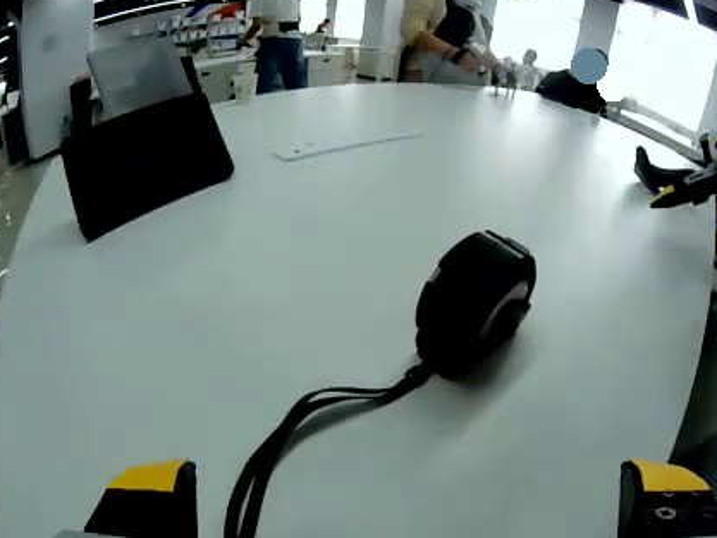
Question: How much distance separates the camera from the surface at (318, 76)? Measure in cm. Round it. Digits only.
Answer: 351

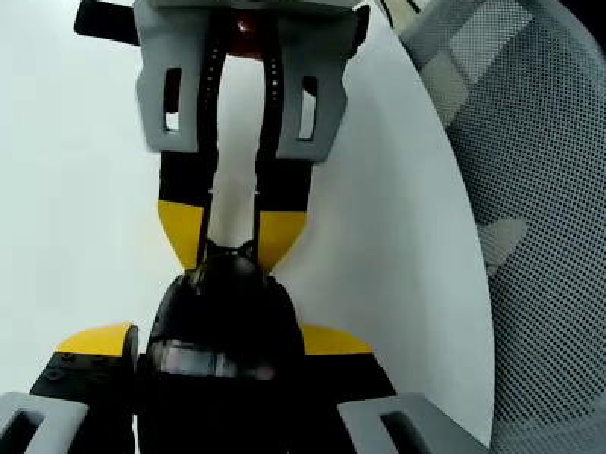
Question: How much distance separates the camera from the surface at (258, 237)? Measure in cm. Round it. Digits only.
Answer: 15

